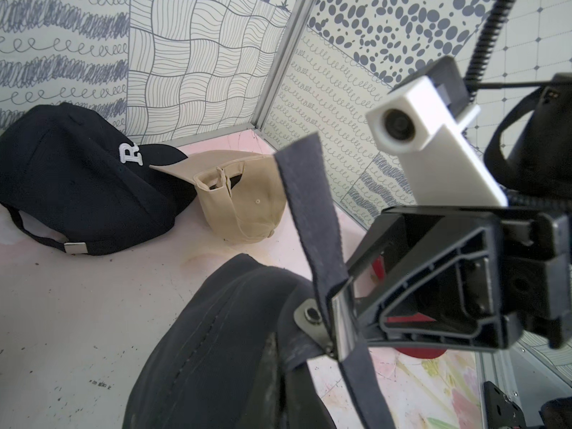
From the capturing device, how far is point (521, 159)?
6.38 inches

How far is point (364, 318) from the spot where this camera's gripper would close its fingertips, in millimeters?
41

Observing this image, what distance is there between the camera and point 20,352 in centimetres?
21.6

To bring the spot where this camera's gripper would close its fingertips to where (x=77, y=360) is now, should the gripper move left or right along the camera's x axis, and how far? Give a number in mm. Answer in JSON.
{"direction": "left", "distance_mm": 198}

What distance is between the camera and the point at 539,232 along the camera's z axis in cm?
11.8

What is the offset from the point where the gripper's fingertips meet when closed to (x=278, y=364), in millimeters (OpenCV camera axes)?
(-1, -4, -20)

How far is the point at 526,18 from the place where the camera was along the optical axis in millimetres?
402

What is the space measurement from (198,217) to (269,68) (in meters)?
0.452

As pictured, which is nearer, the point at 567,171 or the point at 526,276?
the point at 526,276

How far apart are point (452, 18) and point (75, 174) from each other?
25.73 inches

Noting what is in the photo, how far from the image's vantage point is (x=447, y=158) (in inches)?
5.51

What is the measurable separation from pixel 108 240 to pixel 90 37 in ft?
0.783

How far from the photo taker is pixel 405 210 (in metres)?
0.170

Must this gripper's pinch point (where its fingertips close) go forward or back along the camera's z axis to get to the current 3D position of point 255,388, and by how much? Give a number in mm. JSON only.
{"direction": "back", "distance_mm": 28}

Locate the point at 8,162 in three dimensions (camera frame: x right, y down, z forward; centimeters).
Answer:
(-27.0, -4.8, 22.8)

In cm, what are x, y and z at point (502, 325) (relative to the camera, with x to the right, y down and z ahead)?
(11.2, 5.4, 12.7)

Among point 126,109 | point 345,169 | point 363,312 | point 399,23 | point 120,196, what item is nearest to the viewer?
point 363,312

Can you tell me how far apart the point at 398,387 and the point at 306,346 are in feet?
1.294

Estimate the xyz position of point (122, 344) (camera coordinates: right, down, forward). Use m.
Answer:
(-0.172, 0.127, 0.252)

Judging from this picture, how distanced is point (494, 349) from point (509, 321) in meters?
0.015

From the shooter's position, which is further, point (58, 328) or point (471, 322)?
point (58, 328)

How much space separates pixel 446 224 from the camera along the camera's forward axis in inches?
5.17

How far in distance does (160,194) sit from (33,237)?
137 mm

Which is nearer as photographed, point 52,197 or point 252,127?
point 52,197

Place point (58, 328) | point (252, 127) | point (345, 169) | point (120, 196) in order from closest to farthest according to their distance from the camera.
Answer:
1. point (58, 328)
2. point (120, 196)
3. point (345, 169)
4. point (252, 127)

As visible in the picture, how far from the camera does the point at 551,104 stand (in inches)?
5.71

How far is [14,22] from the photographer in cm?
23.6
